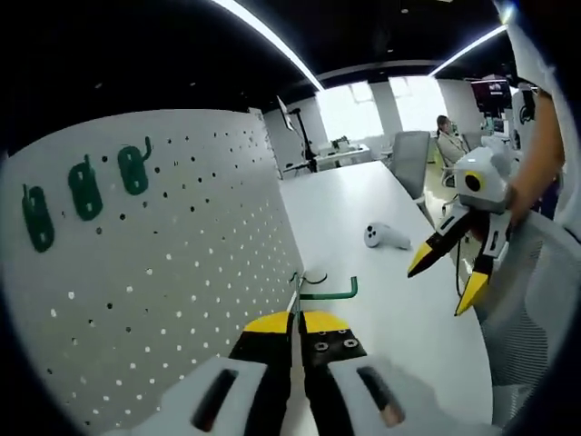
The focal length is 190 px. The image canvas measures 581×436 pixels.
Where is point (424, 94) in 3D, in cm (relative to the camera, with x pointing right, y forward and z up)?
(373.7, 358.8, 361.1)

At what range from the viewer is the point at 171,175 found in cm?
16.0

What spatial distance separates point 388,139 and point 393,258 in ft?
18.541

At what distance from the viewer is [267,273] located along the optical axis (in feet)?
1.005

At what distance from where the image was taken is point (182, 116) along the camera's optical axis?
170 millimetres

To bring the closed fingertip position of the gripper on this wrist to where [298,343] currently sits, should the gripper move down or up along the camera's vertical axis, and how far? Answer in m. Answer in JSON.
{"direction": "down", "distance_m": 0.154}

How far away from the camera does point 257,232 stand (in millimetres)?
295

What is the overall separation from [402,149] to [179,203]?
1.254 meters

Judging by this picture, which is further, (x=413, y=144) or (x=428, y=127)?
(x=428, y=127)

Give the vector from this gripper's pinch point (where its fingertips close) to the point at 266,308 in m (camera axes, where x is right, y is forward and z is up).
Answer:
(-0.041, 0.163, -0.089)

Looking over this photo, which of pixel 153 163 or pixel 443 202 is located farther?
pixel 443 202

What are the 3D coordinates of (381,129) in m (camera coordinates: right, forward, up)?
(2.588, 4.719, 2.698)

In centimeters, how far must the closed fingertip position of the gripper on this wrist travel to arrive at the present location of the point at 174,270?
11.4

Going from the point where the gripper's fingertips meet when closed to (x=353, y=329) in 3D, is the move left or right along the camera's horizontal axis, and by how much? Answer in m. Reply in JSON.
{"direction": "right", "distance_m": 0.103}

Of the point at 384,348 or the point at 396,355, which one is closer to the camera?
the point at 396,355

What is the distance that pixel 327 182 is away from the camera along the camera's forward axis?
52.86 inches

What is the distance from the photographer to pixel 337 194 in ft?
3.235

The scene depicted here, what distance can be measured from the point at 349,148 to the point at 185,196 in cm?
380.0

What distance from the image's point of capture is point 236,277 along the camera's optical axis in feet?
0.775

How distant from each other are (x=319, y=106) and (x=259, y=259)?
5785 mm

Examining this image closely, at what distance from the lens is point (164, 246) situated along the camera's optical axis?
14.7cm

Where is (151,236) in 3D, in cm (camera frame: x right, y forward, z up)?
(-12.5, 13.5, -1.3)

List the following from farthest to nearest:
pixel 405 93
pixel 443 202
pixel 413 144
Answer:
pixel 405 93 → pixel 443 202 → pixel 413 144

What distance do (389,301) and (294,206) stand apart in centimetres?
76.1

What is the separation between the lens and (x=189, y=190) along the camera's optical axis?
0.598 feet

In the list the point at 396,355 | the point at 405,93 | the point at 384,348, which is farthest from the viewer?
the point at 405,93

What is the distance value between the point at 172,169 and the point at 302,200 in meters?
0.937
